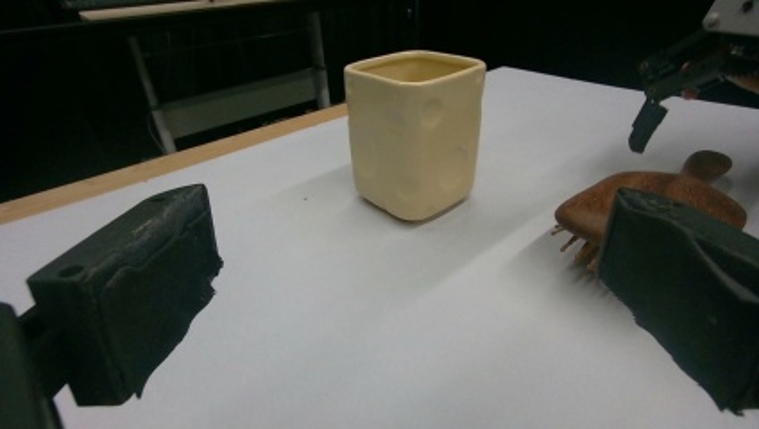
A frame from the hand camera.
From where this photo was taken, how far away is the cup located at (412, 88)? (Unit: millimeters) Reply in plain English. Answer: From the viewpoint of this photo, the cup located at (412, 88) is 239 millimeters away.
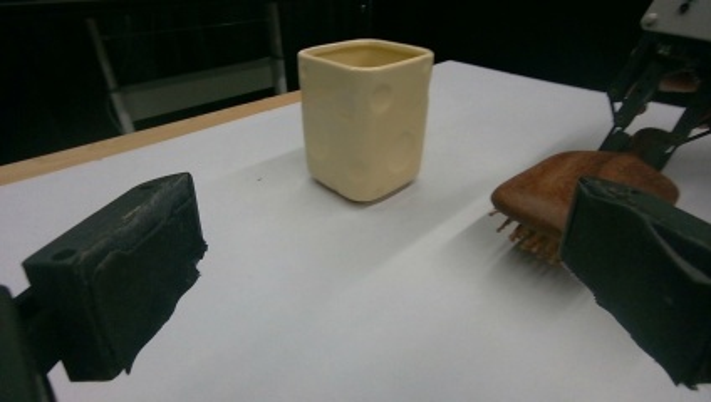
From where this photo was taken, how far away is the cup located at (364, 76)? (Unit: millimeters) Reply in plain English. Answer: From the viewpoint of this photo, the cup located at (364, 76) is 233 millimeters away.
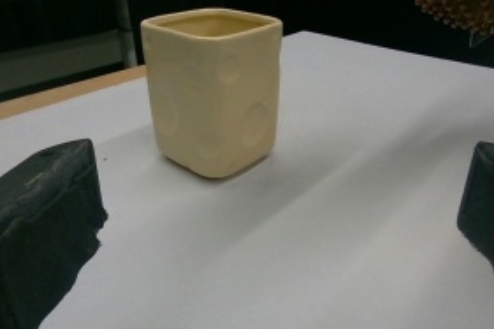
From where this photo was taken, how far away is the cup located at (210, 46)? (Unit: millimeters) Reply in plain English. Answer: From the viewpoint of this photo, the cup located at (210, 46) is 234 millimeters away.
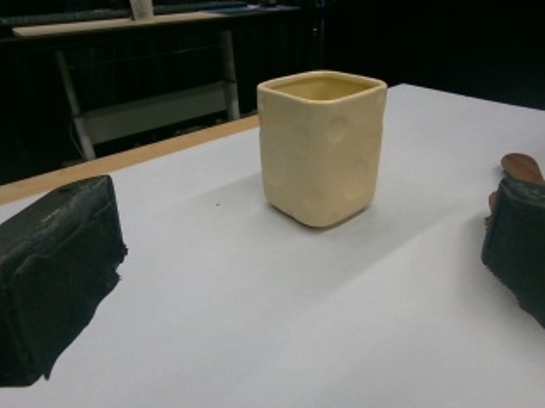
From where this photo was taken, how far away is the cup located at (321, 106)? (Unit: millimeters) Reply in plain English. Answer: From the viewpoint of this photo, the cup located at (321, 106) is 249 millimeters away.
